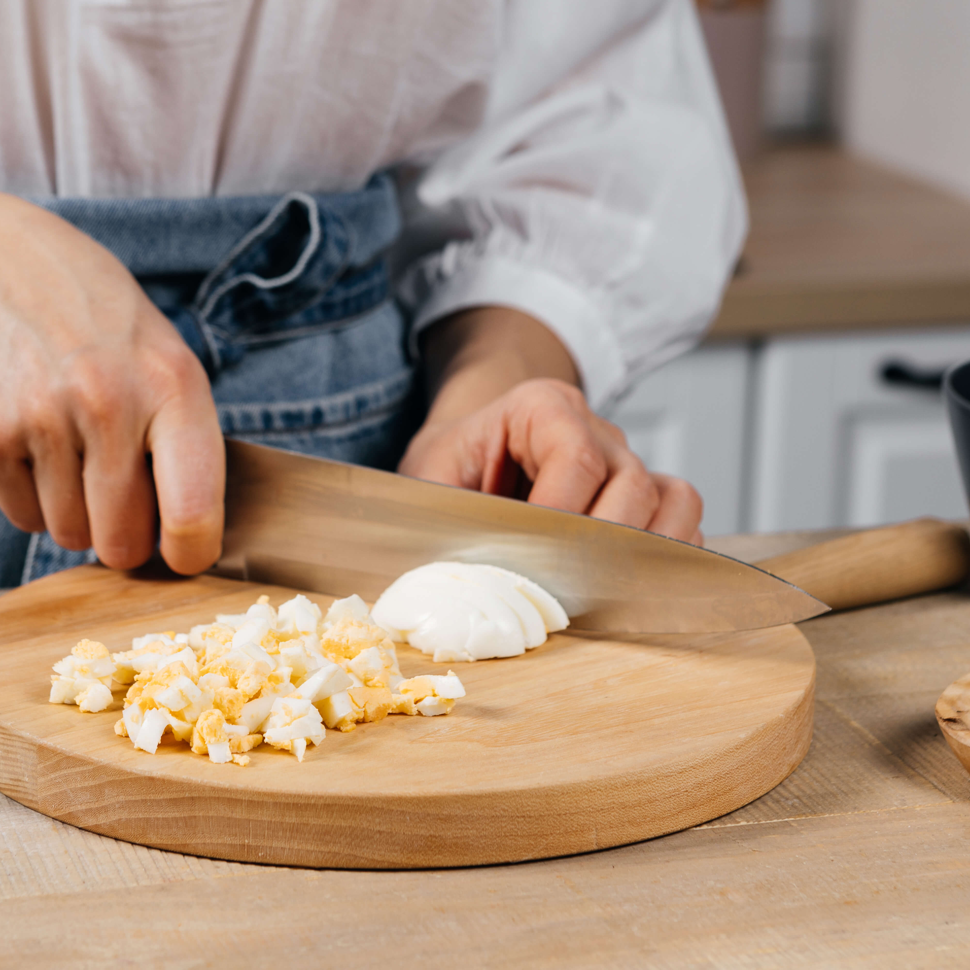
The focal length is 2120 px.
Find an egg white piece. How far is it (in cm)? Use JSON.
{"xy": [467, 611], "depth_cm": 68.8}
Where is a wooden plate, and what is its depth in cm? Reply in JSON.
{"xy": [396, 770], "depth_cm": 61.4}
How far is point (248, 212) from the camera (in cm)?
82.4
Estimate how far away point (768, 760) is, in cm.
64.2
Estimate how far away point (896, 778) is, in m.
0.65
